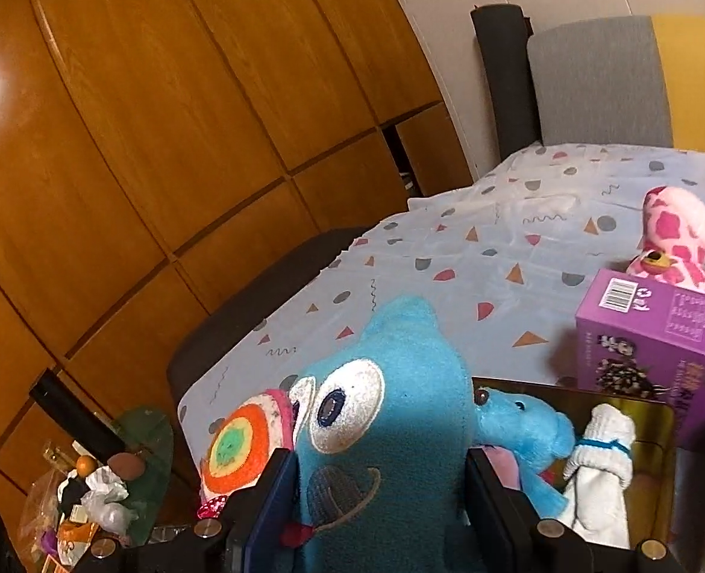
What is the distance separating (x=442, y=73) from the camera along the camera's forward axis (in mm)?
1258

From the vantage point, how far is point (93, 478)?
0.433 m

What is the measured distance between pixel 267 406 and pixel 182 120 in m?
0.909

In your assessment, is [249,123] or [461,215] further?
[249,123]

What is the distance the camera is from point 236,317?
2.466 feet

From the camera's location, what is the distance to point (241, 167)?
2.996 ft

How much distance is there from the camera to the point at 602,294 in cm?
20.7

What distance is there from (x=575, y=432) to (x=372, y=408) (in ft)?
0.633

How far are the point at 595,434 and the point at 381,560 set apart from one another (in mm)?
179

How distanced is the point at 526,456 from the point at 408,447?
133mm

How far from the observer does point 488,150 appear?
1348 millimetres

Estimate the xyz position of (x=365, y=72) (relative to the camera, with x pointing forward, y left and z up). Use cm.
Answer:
(109.3, -3.0, 72.7)

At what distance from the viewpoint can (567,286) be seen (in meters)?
0.372

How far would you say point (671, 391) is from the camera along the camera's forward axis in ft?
0.535

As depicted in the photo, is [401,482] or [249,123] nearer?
[401,482]

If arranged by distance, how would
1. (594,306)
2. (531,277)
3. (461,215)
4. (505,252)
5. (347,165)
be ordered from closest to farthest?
(594,306), (531,277), (505,252), (461,215), (347,165)

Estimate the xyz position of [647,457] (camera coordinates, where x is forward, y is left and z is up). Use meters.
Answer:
(0.179, -0.210, -0.110)

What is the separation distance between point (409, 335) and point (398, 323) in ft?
0.040

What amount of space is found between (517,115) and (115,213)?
110.4cm

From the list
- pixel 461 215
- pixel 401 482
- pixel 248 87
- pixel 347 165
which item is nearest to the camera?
pixel 401 482

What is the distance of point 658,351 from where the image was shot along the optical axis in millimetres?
163

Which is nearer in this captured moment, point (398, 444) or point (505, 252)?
point (398, 444)

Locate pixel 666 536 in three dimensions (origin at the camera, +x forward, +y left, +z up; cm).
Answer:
(10.4, -16.3, -11.9)
